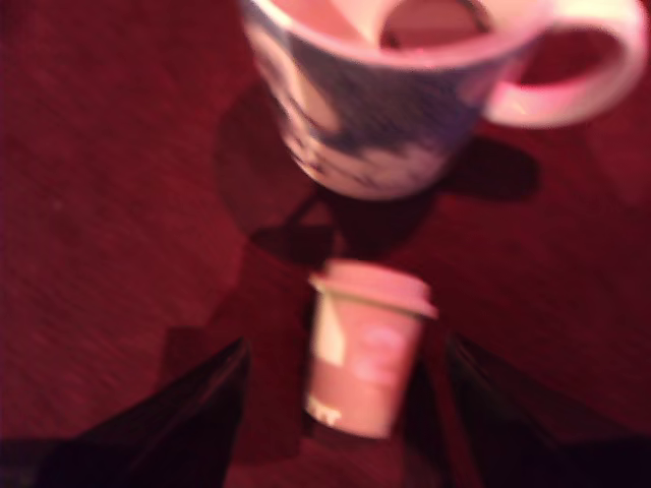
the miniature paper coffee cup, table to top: 3.1 cm
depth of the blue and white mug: 11.4 cm
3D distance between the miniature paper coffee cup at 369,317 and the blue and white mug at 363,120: 5.2 cm
